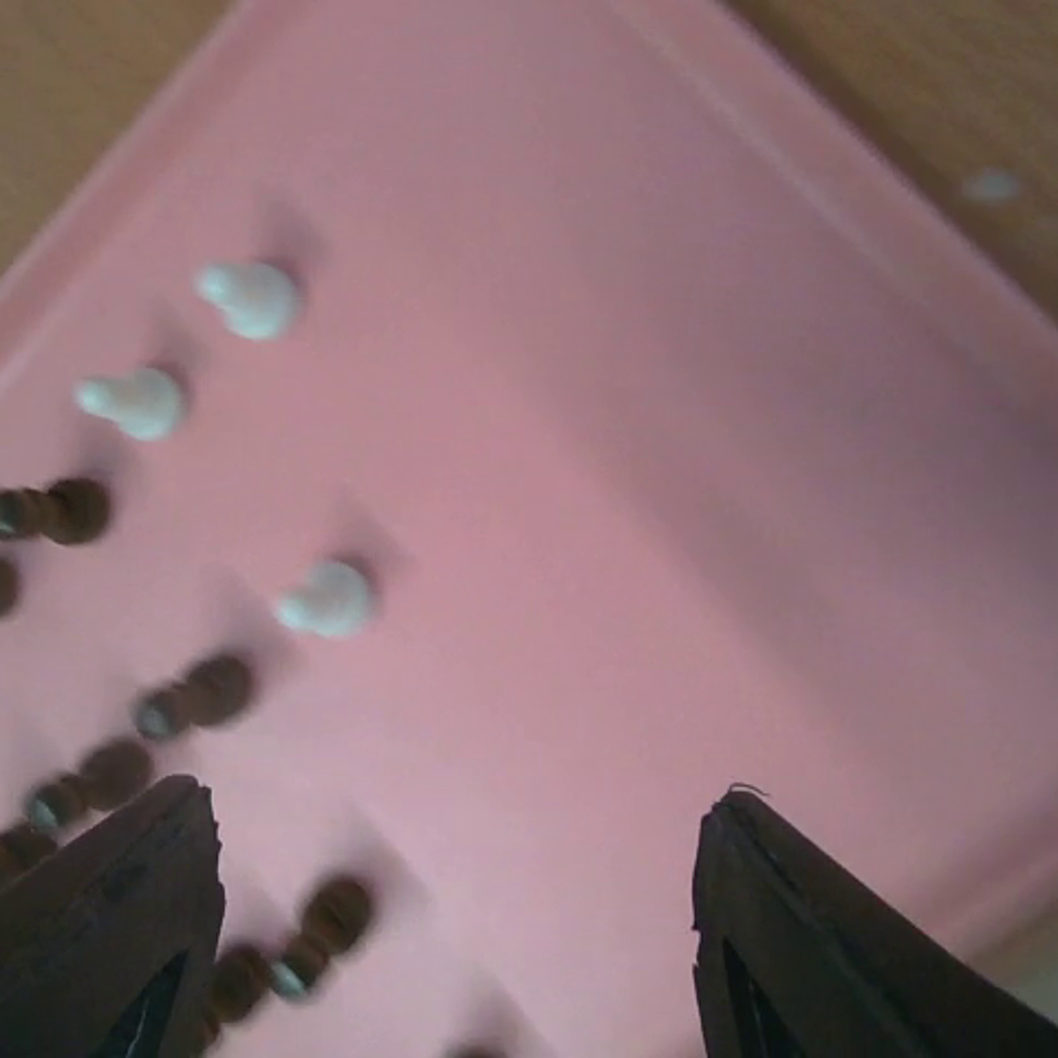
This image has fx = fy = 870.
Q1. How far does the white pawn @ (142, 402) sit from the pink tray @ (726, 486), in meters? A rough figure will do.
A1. 0.12 m

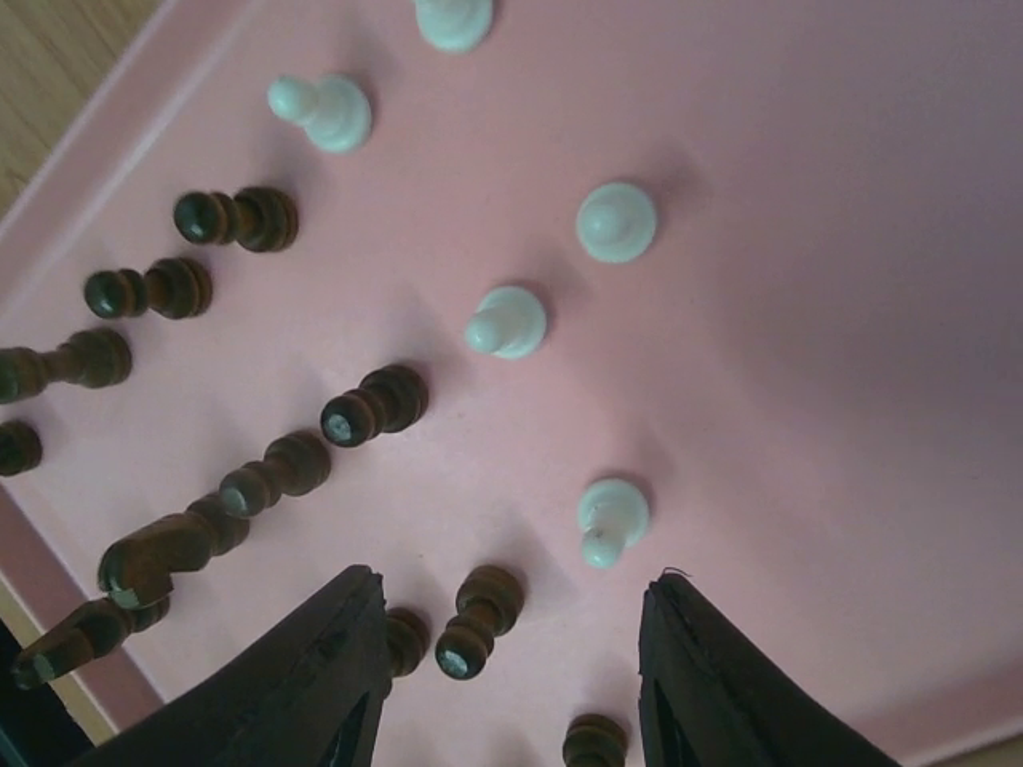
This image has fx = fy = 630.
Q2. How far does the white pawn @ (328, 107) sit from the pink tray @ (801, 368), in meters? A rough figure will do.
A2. 0.11 m

